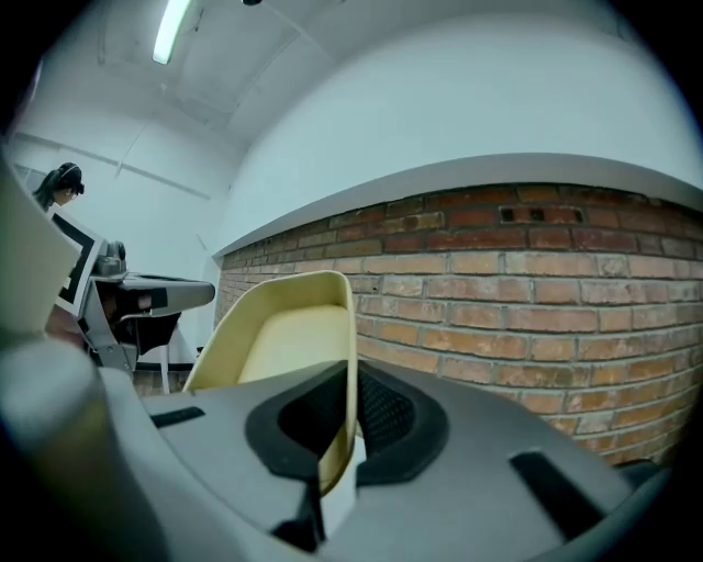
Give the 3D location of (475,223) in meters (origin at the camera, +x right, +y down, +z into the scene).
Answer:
(0.288, -0.128, 0.323)

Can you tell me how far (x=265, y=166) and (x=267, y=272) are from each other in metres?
0.725

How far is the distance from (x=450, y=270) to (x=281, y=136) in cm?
131.7

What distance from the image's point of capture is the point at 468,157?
0.224m

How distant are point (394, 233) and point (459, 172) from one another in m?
0.220

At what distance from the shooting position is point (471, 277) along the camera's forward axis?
0.314 meters

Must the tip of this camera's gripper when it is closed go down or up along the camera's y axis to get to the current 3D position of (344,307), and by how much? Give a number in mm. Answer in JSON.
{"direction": "up", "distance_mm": 23}

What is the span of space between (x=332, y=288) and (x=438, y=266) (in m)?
0.301

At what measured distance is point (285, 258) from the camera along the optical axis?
0.759m

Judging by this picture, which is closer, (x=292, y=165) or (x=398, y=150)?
(x=398, y=150)

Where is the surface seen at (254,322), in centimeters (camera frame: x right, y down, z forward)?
(-10.3, 4.7, 15.8)

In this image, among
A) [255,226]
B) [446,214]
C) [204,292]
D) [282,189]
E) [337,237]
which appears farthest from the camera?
[255,226]

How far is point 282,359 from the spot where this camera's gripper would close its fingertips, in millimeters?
73

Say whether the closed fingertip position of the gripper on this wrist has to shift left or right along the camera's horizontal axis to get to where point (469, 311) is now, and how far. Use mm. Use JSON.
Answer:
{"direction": "right", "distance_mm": 258}

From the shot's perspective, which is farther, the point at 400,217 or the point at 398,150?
the point at 400,217

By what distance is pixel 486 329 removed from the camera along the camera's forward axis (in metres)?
0.277

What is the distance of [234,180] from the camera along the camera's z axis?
1658 mm

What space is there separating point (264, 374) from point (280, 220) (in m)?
0.598

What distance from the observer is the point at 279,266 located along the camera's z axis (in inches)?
30.53

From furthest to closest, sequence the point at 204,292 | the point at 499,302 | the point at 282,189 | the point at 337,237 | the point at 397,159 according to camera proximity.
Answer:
the point at 282,189 > the point at 337,237 > the point at 397,159 > the point at 499,302 > the point at 204,292

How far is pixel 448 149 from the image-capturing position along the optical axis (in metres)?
0.246

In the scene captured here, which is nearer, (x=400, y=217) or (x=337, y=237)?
(x=400, y=217)

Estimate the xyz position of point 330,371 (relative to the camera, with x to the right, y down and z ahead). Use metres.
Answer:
(-0.012, 0.053, 0.087)

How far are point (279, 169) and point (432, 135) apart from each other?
734 millimetres

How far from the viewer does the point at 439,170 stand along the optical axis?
10.93 inches

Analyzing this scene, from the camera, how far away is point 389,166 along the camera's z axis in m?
0.321

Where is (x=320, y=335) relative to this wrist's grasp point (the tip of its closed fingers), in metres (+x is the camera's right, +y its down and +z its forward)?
(-0.023, 0.002, 0.046)
